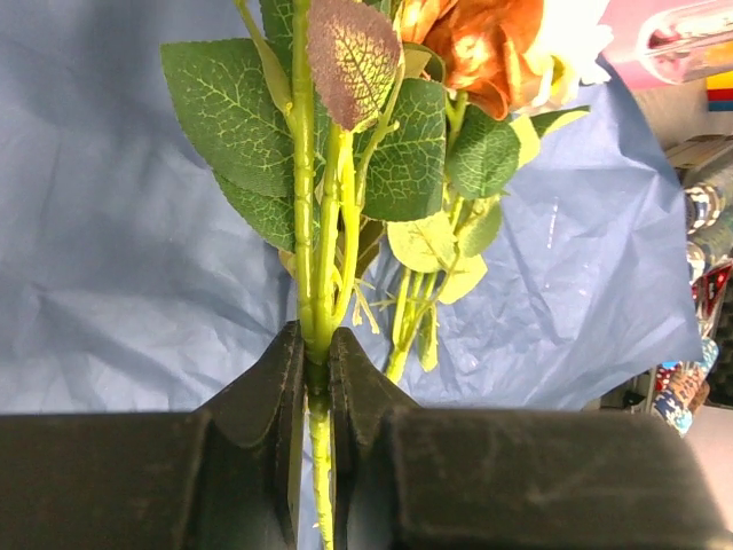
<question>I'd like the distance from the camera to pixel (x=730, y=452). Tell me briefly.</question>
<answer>The estimated depth of pixel (x=730, y=452) from the camera is 27.2 inches.</answer>
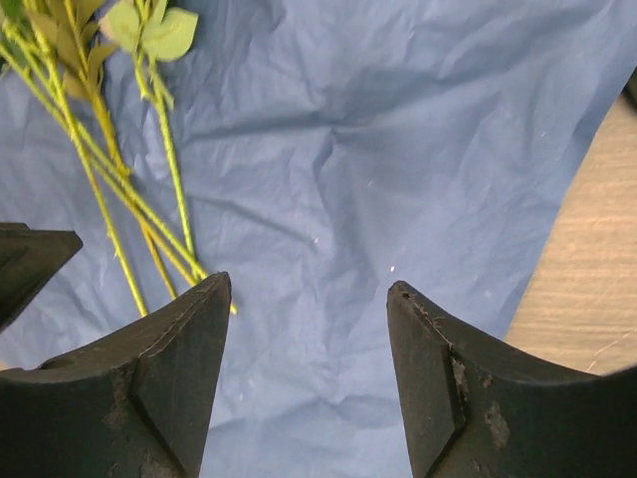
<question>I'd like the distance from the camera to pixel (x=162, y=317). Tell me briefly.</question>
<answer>The estimated depth of pixel (x=162, y=317) from the camera is 4.1 inches.</answer>
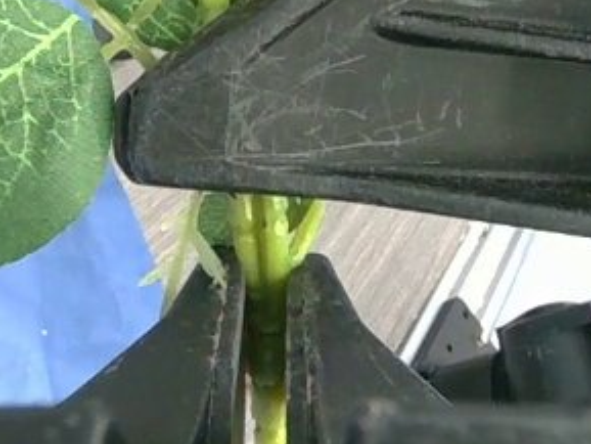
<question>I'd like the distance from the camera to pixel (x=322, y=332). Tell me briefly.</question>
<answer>The estimated depth of pixel (x=322, y=332) from the camera is 4.1 inches.</answer>
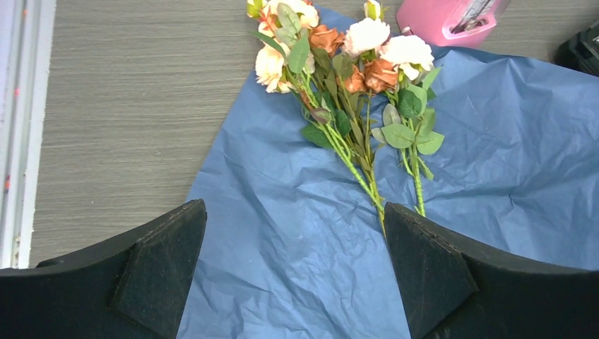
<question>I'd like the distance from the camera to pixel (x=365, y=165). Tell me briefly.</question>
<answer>The estimated depth of pixel (x=365, y=165) from the camera is 14.9 inches.</answer>
